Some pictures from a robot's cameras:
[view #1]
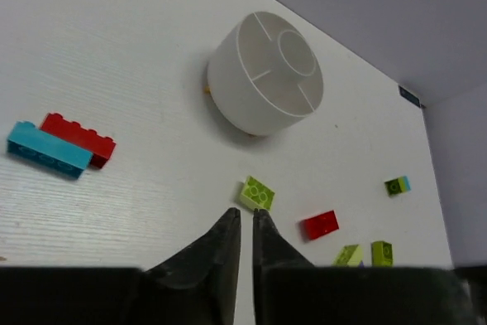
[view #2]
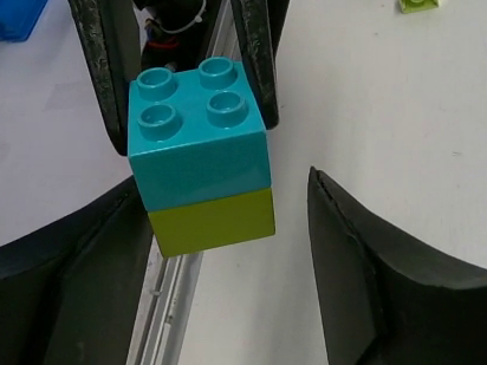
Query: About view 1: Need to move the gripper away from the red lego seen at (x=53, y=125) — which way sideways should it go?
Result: right
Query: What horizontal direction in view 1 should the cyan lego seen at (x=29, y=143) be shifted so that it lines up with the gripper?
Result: right
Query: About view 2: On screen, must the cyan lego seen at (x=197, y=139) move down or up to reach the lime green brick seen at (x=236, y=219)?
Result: down
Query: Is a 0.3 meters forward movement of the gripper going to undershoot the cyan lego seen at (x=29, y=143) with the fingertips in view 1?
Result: no
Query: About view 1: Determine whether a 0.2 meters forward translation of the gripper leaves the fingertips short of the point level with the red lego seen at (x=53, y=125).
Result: no
